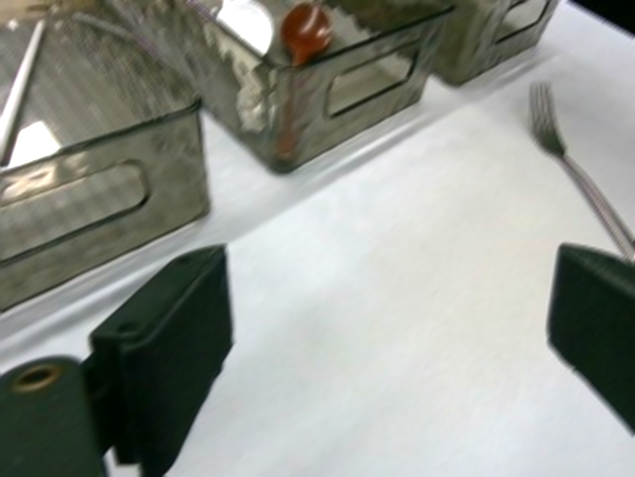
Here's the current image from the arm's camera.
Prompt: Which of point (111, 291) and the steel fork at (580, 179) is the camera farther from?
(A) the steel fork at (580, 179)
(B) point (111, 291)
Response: A

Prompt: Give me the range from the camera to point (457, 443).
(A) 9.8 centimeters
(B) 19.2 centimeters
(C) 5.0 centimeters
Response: B

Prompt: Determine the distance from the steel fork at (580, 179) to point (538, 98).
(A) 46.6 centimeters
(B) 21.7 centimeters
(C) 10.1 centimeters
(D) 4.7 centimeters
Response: C

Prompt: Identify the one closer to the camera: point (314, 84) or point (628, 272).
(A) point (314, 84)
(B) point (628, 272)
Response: B

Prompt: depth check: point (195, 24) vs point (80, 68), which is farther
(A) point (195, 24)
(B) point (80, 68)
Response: B

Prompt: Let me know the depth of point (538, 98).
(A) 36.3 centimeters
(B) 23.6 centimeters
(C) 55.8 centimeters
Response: A

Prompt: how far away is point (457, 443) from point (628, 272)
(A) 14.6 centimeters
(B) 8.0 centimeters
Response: A

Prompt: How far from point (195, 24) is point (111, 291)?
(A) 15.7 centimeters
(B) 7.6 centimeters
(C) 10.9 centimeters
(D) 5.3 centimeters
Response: A

